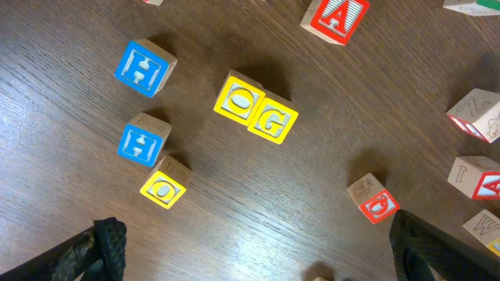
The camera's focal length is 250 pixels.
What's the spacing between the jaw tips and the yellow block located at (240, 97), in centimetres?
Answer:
Straight-line range from the fingertips to the yellow block located at (240, 97): 11.6 centimetres.
